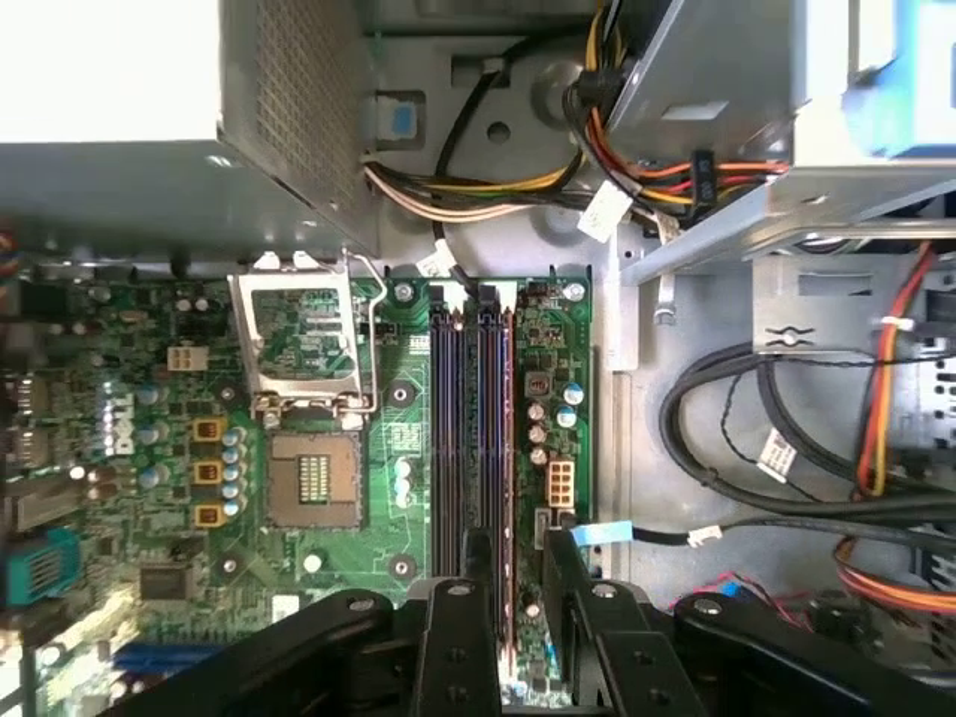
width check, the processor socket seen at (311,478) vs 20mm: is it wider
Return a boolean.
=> true
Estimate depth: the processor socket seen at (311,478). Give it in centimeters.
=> 25.5cm
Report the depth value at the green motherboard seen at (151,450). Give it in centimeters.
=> 25.7cm
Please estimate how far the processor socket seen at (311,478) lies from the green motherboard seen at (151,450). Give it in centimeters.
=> 7.2cm
